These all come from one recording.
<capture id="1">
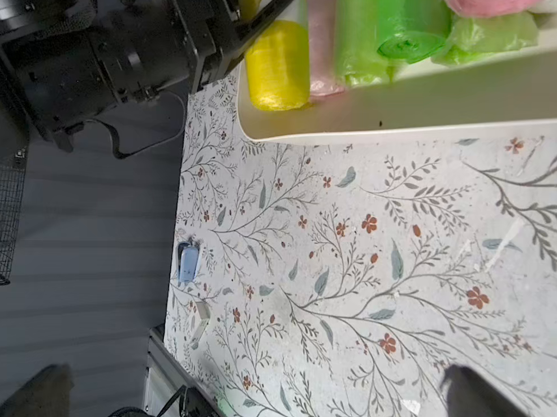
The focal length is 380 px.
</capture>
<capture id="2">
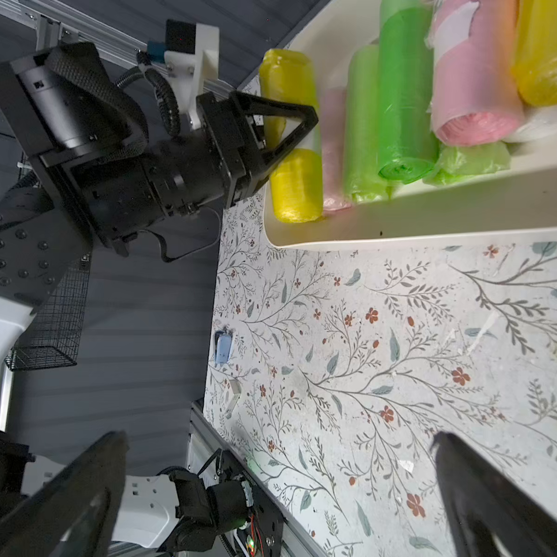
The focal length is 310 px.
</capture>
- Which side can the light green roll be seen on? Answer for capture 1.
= right
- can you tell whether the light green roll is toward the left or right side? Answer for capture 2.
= right
